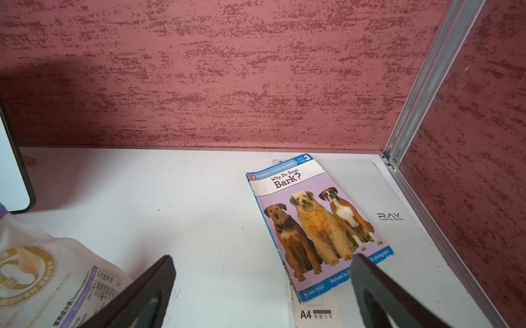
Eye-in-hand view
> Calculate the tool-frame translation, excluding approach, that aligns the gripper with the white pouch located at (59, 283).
183 mm left; 80 mm down
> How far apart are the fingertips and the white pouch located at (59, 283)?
204 mm
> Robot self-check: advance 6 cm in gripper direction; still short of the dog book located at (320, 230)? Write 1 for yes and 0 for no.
1
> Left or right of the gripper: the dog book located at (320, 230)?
right
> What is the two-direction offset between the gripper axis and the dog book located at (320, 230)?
95 mm right; 136 mm down
